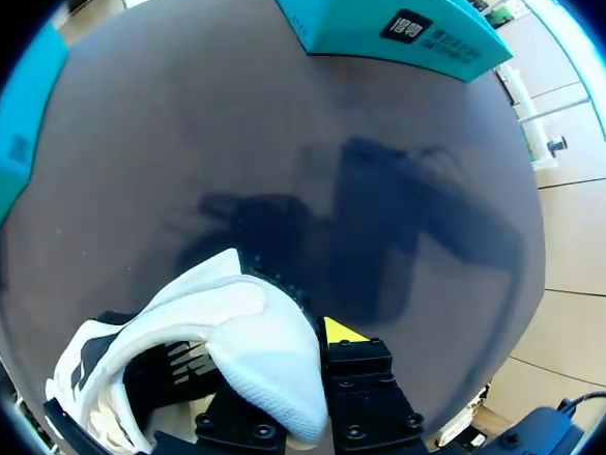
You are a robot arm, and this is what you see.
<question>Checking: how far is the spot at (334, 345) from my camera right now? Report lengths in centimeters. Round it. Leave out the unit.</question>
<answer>8</answer>
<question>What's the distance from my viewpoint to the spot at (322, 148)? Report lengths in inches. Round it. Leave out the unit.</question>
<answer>7</answer>
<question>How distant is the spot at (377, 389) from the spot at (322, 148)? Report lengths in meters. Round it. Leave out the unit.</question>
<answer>0.19</answer>
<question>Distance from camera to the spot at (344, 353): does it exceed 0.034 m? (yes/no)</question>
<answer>Yes.</answer>
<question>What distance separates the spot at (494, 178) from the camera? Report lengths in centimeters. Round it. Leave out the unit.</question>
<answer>26</answer>
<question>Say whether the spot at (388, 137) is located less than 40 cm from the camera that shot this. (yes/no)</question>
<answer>Yes.</answer>
